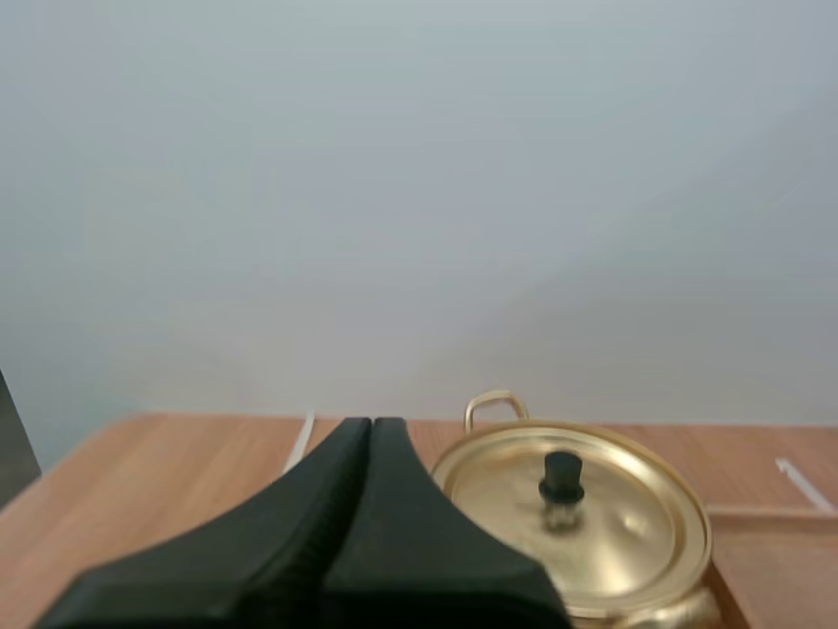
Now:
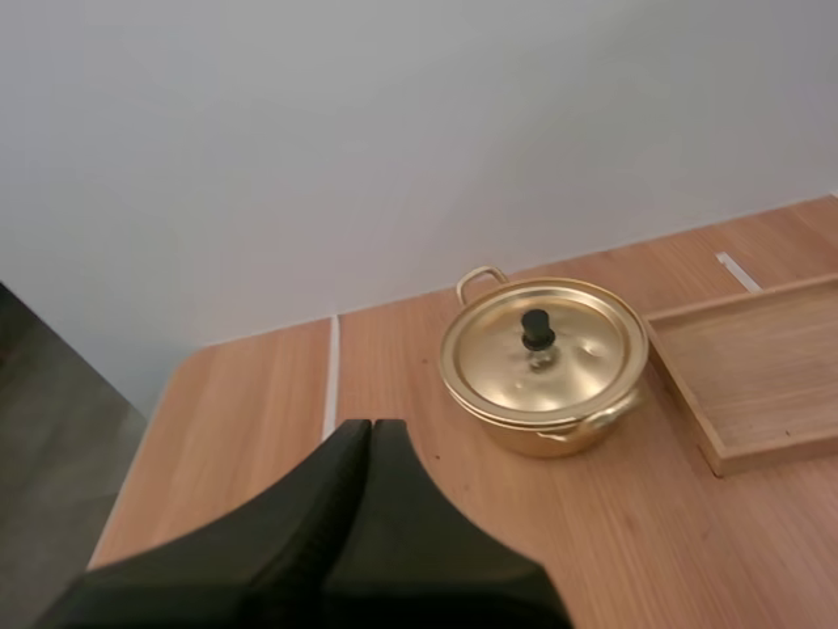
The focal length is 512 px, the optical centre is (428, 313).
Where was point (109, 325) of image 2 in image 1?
[54, 353]
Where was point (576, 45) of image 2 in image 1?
[652, 187]
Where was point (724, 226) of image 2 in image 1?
[782, 430]
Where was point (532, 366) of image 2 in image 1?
[547, 524]
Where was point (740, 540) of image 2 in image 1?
out of view
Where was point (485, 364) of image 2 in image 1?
[482, 508]
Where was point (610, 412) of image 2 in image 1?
[662, 617]
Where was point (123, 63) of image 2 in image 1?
[188, 80]
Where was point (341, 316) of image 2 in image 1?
[317, 419]
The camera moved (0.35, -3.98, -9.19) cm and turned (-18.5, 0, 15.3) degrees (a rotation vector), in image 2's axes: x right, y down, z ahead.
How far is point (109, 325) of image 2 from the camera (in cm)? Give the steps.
Same point in image 1: (54, 353)
Lens distortion: small
With the camera's turn undone = (54, 353) rotated by (18.5, 0, -15.3) degrees = (57, 286)
Disparity in x = 57 - 109 = -52 px
Pixels from centre = 57 - 428 = -371 px
Depth = (focal length * move right - pixels from centre * move ahead) / disparity = (512 * 0.35 - (-371) * (-9.19)) / (-52) = (179.2 - 3409.49) / (-52) = -3230.29 / (-52) = 62.1 cm
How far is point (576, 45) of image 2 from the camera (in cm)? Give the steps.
Same point in image 1: (652, 187)
Lens distortion: small
With the camera's turn undone = (652, 187) rotated by (18.5, 0, -15.3) degrees = (618, -78)
Disparity in y = -78 - 45 = -123 px
Pixels from centre = -78 - 313 = -391 px
Depth = (focal length * move down - pixels from centre * move ahead) / disparity = (512 * (-3.98) - (-391) * (-9.19)) / (-123) = (-2037.76 - 3593.29) / (-123) = -5631.05 / (-123) = 45.8 cm
